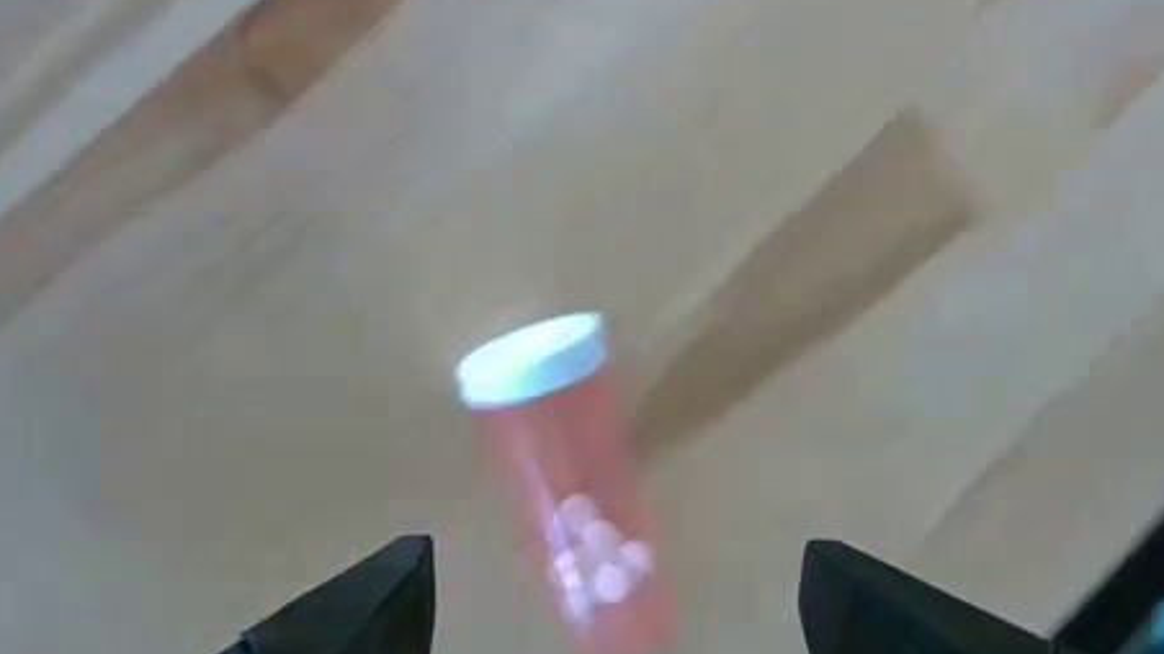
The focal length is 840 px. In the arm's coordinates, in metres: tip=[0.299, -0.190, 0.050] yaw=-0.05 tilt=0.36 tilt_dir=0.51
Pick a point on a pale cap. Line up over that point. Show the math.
Pale cap: pixel (531, 361)
Going straight down, the gripper lands at: (512, 478)
Gap right in the image ≈ 0.004 m
Gap up in the image ≈ 0.024 m
Image right, in the arm's axes = (cos(yaw), sin(yaw)) = (cos(-0.05), sin(-0.05)) = (0.999, -0.050)
Image up, in the arm's axes = (-sin(yaw), cos(yaw)) = (0.050, 0.999)
Move = gap right * image right + gap up * image up = 0.004 * (0.999, -0.050) + 0.024 * (0.050, 0.999) = (0.005, 0.024) m
Goal = tip + move = (0.299, -0.190) + (0.005, 0.024) = (0.304, -0.166) m
Distance to move = sqrt(0.005^2 + 0.024^2) = 0.025 m
Lined up to begin with (within 0.02 m)? 0.025 >= 0.02, so no
